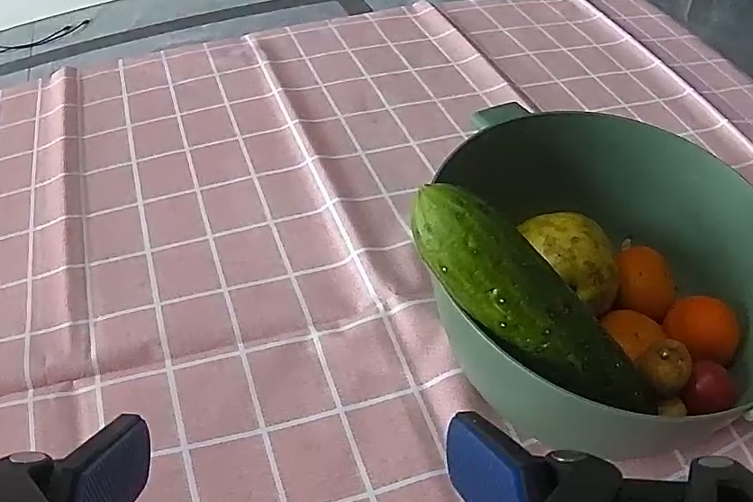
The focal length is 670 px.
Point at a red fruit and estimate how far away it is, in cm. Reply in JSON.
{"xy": [711, 389], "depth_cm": 25.8}
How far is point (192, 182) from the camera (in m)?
0.438
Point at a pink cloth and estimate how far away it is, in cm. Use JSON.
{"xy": [176, 239], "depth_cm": 40.2}
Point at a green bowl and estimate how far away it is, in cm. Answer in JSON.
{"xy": [651, 187], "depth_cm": 34.2}
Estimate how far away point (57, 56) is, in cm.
139.9
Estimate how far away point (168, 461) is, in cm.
30.1
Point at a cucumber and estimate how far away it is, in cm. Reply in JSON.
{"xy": [491, 271], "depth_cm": 23.5}
